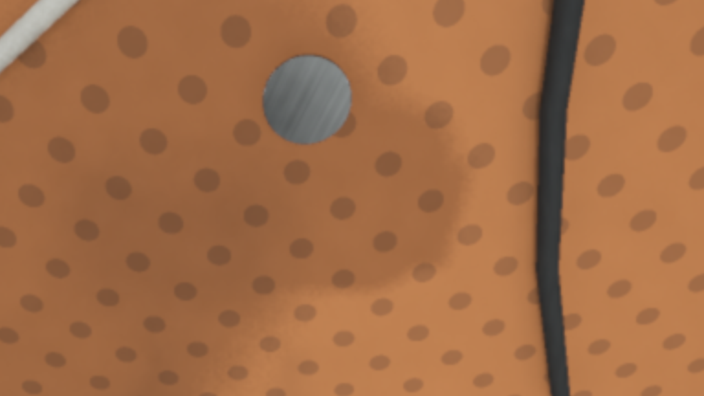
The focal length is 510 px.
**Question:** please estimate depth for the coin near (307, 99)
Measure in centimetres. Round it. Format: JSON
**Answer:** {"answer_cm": 14}

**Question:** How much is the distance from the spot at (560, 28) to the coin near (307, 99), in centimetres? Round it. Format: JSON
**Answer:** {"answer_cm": 6}

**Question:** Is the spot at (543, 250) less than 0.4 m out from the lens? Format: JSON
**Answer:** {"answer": true}

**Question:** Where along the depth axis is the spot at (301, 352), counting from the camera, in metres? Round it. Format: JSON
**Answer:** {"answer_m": 0.18}

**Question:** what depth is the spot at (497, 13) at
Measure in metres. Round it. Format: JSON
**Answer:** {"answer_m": 0.14}

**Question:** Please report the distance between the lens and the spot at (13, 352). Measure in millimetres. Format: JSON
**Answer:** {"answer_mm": 162}

